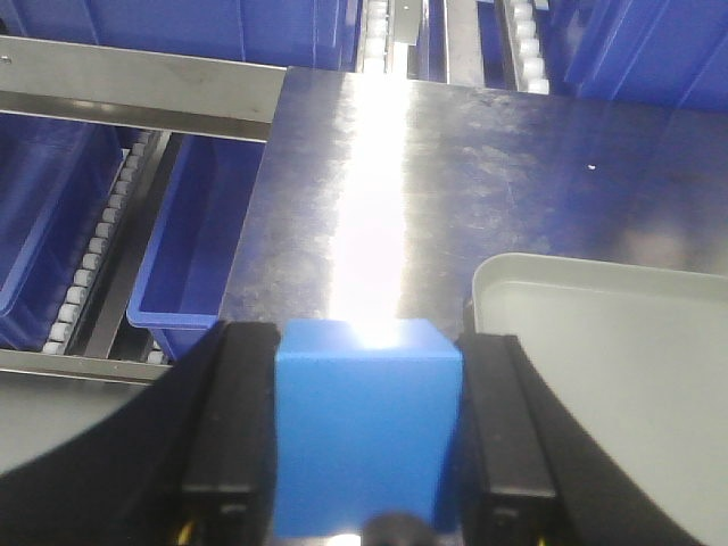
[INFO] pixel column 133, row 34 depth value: 50 centimeters.
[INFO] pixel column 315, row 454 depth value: 10 centimeters.
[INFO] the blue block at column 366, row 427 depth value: 10 centimeters.
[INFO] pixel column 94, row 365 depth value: 85 centimeters.
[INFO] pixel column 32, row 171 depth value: 104 centimeters.
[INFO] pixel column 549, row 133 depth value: 45 centimeters.
